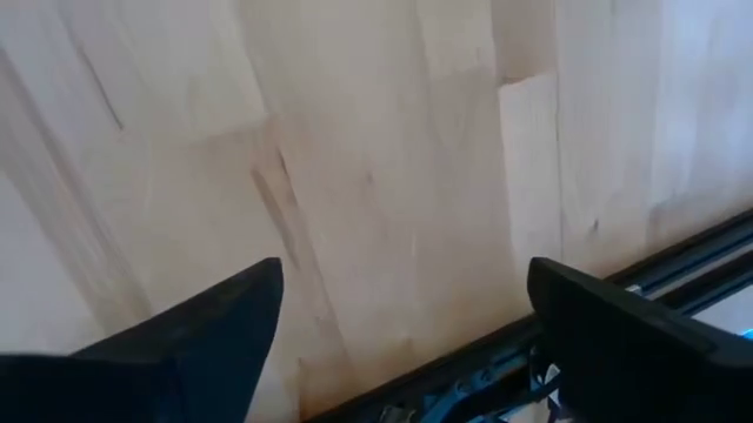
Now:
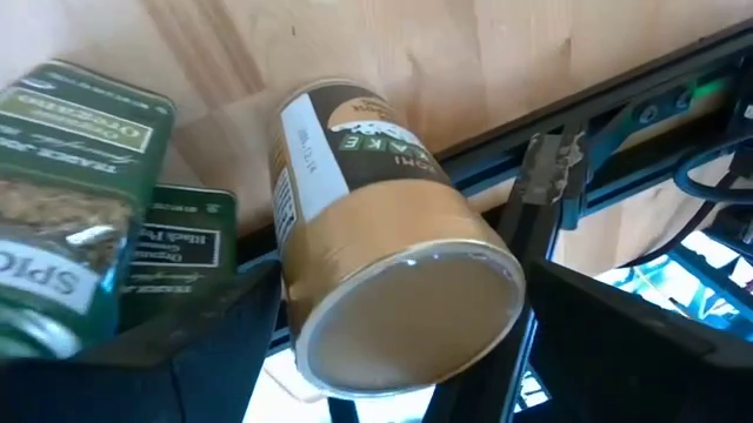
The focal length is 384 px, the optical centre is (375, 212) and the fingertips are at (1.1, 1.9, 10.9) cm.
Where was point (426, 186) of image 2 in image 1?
out of view
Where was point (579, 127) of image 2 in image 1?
[415, 403]
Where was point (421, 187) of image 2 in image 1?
out of view
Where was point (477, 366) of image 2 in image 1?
out of view
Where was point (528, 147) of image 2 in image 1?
[380, 417]
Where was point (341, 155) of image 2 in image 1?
out of view
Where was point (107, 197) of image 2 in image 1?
out of view
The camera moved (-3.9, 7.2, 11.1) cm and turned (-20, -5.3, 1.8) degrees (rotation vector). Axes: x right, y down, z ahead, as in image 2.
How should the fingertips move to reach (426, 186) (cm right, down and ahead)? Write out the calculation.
Same point in image 1: out of view, so can't triangulate
Estimated depth ~ 9.4 cm
Right of the camera = (x - centre x) * depth / focal length = (426 - 375) * 9.4 / 384 = 1.2 cm
Down from the camera = (y - centre y) * depth / focal length = (186 - 212) * 9.4 / 384 = -0.6 cm
From the fingertips = (right, down, depth) - fingertips = (1.2, -0.6, 9.4) - (1.1, 1.9, 10.9) = (0.1, -2.5, -1.5) cm
Between the fingers? no
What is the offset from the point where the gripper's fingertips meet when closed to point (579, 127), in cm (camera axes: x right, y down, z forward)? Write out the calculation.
Same point in image 1: (415, 403)
Lens distortion: small
Without the rotation = (415, 403) rotated by (20, 5.3, -1.8) degrees = (449, 255)
Shift in x = 449 - 579 = -130 px
Pixels from centre = 449 - 375 = 74 px
Depth = (focal length * move right - pixels from centre * move ahead) / shift = (384 * (-3.9) - 74 * 11.1) / (-130) = (-1497.6 - 821.4) / (-130) = -2319 / (-130) = 17.8 cm
Right of the camera = (x - centre x) * depth / focal length = (579 - 375) * 17.8 / 384 = 9.5 cm
Down from the camera = (y - centre y) * depth / focal length = (127 - 212) * 17.8 / 384 = -3.9 cm
From the fingertips = (right, down, depth) - fingertips = (9.5, -3.9, 17.8) - (1.1, 1.9, 10.9) = (8.4, -5.8, 6.9) cm
Between the fingers? no
